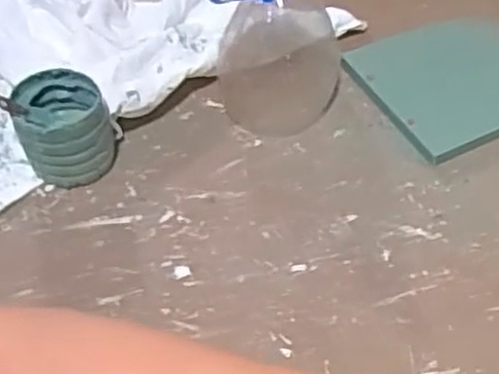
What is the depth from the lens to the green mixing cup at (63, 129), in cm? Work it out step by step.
Edge pixels: (63, 68), (63, 188)
Actual size across the line of sight ≈ 9.2 cm
Size in the image = 188 - 68 = 120 px
Focal length ≈ 680 px
Depth = focal length × actual size / size in the image = 680 × 9.2 / 120 = 52.1 cm
